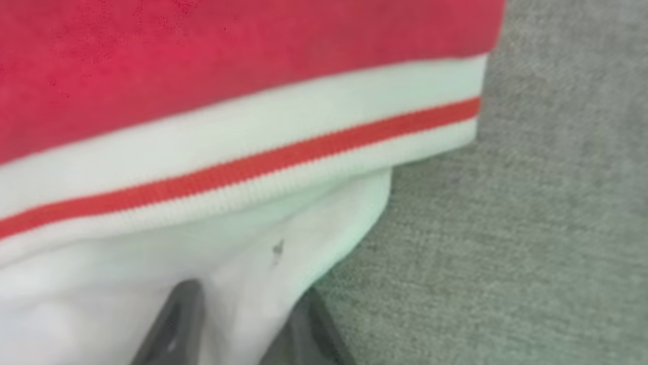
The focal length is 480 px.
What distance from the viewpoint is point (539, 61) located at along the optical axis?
0.102 metres

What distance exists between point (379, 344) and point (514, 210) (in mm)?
34

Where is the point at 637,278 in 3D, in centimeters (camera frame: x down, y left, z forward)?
(1.6, -5.1, 8.8)

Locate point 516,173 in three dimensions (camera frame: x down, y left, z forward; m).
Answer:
(-0.001, -0.034, 0.095)

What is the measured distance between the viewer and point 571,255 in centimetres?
9.0

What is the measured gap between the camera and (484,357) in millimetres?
86

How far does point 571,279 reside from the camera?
8.9 cm

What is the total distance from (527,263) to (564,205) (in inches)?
0.48

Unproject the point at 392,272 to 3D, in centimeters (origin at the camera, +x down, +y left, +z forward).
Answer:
(1.6, -1.2, 9.1)

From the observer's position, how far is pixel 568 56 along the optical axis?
10.2cm

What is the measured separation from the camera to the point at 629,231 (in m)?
0.091

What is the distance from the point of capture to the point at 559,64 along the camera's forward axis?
0.102 m

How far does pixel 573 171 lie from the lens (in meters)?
0.095

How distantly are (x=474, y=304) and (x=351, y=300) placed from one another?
21 mm

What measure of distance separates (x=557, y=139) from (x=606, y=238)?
0.063 ft

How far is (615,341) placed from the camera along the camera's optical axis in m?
0.085

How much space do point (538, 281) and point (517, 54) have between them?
44mm
